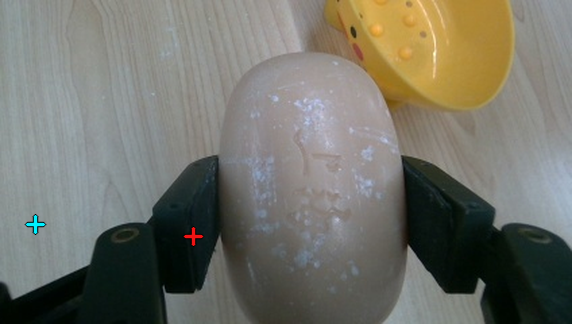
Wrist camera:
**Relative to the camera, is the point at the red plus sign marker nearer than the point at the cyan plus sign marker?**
yes

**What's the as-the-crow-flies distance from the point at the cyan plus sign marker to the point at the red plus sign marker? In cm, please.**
It comes to 15.4 cm.

